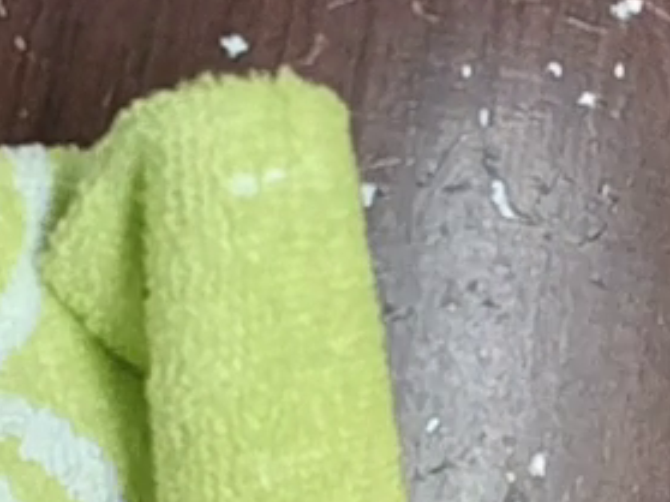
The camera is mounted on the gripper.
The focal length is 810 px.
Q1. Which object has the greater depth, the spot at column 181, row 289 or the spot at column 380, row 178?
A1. It would be the spot at column 380, row 178.

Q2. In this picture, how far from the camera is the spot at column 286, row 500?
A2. Looks like 7.7cm.

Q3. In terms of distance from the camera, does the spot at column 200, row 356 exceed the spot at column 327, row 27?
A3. Nope

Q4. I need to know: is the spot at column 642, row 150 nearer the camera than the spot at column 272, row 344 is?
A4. Nope

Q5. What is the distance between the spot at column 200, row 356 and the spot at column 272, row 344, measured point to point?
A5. Just about 0.7cm.

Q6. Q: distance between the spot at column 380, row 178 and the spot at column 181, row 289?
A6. ~4.9cm

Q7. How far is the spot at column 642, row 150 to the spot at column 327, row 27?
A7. approx 5.6cm

